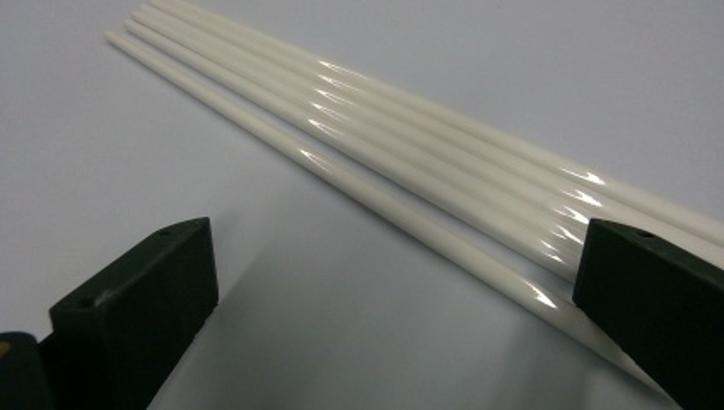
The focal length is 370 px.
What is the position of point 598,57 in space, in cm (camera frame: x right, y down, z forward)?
(8.7, -5.4, 13.5)

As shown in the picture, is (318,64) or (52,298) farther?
(318,64)

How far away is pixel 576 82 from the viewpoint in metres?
0.130

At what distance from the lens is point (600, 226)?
0.078 m

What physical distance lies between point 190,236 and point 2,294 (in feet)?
0.233

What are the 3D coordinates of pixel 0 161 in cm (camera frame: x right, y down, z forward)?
(-11.6, -1.4, 11.9)

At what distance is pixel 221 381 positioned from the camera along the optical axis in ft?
0.302

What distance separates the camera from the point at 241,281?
0.336 feet

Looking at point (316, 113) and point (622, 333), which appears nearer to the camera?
point (622, 333)

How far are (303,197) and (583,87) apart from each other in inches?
4.11

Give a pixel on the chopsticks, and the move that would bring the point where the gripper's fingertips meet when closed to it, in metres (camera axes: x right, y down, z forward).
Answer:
(410,163), offset (0.005, -0.020, 0.001)

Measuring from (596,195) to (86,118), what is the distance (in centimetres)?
16.7

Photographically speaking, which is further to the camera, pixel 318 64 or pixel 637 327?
pixel 318 64

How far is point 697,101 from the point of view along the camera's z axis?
126 millimetres

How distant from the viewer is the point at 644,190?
4.33 inches

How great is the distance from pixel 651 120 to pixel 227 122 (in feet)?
0.467

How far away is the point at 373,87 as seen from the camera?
127 mm

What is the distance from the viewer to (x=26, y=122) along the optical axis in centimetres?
12.5
